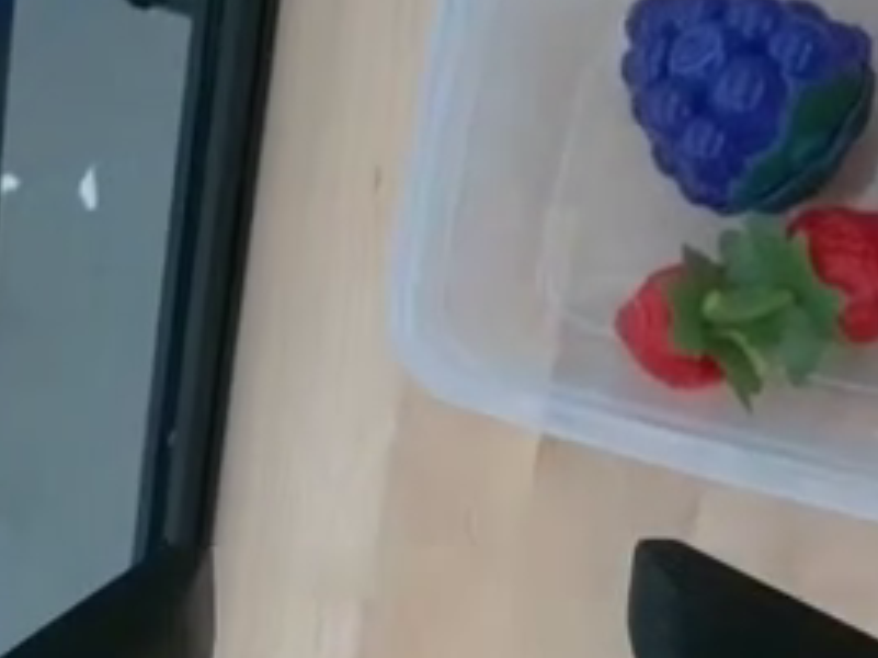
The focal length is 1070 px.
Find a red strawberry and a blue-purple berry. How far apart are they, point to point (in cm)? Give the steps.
Red strawberry: pixel (748, 310), depth ≈ 23.9 cm
Blue-purple berry: pixel (741, 90), depth ≈ 22.3 cm
Gap in the image plane ≈ 4.5 cm
Depth gap = 23.9 - 22.3 = 1.6 cm
Total distance = √(gap in the image plane² + depth gap²) = √(4.5² + 1.6²) = 4.8 cm
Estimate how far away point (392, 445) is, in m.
0.335
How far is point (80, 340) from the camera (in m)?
1.607
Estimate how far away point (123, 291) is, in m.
1.550
